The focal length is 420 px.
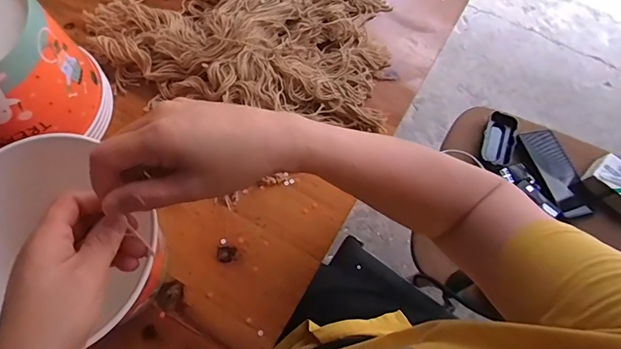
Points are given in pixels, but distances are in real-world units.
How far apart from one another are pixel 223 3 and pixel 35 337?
1.340ft

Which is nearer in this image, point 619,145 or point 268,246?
point 268,246

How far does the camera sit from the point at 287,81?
0.464 m

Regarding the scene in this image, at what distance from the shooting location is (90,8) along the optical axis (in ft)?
1.634

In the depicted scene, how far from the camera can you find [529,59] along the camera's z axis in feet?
4.647

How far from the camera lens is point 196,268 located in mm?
420

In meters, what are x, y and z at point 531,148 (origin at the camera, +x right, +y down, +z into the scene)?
(0.406, -0.051, 0.837)

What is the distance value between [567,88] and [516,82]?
0.158 metres

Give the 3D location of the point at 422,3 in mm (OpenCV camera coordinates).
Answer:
(148, -231, 570)

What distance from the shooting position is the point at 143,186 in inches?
9.90

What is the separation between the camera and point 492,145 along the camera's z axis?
2.797 feet

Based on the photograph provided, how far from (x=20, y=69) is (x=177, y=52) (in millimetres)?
177

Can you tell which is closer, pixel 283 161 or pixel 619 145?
pixel 283 161

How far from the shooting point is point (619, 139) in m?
1.336

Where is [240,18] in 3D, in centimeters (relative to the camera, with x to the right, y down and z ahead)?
(-8.2, -18.0, 46.5)

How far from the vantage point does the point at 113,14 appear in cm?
48.7

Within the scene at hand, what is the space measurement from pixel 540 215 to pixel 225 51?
34.0cm

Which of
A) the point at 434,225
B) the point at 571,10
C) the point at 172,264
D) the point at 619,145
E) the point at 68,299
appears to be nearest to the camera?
the point at 68,299

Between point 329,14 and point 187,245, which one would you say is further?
point 329,14

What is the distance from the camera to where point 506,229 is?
0.363 meters

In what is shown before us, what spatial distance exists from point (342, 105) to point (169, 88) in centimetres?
20.2

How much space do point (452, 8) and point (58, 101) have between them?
1.606ft

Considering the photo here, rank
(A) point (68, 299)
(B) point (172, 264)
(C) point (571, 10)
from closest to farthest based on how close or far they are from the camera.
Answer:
(A) point (68, 299), (B) point (172, 264), (C) point (571, 10)
